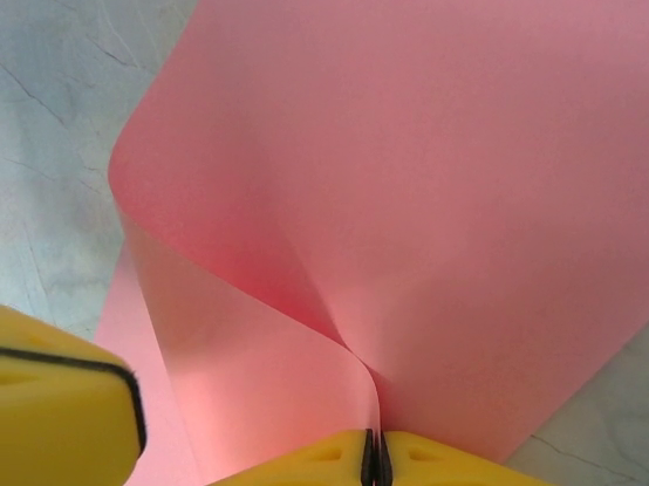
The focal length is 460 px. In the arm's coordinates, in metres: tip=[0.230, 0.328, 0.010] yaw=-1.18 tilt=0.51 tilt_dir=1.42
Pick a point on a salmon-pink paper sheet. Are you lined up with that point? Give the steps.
Salmon-pink paper sheet: pixel (430, 202)
Where the gripper would land: (378, 450)
Gap right in the image ~ 0.011 m
Gap up in the image ~ 0.050 m
Image right, in the arm's axes = (cos(yaw), sin(yaw)) = (cos(-1.18), sin(-1.18)) = (0.381, -0.925)
Image up, in the arm's axes = (-sin(yaw), cos(yaw)) = (0.925, 0.381)
Move = gap right * image right + gap up * image up = 0.011 * (0.381, -0.925) + 0.050 * (0.925, 0.381) = (0.050, 0.009) m
New position = tip + move = (0.230, 0.328) + (0.050, 0.009) = (0.280, 0.337) m
Length of the move = sqrt(0.050**2 + 0.009**2) = 0.051 m
Lined up (within 0.02 m)? 0.051 >= 0.02, so no
